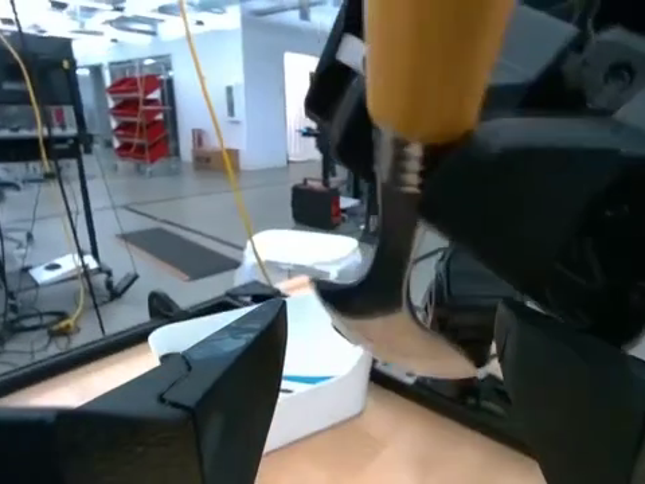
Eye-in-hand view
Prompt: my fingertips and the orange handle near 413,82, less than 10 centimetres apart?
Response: yes

